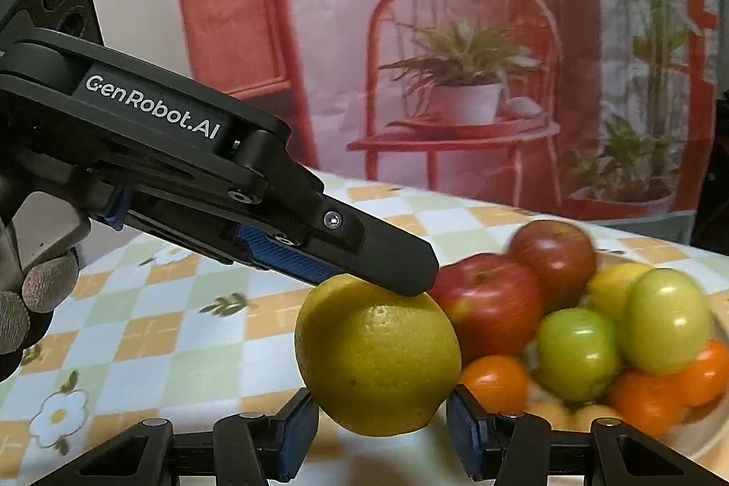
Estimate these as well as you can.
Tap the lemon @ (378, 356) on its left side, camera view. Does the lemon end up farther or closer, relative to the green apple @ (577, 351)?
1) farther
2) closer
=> 2
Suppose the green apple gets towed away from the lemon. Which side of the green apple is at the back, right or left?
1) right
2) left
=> 2
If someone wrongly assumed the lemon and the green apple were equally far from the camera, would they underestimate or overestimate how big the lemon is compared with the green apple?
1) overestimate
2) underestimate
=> 1
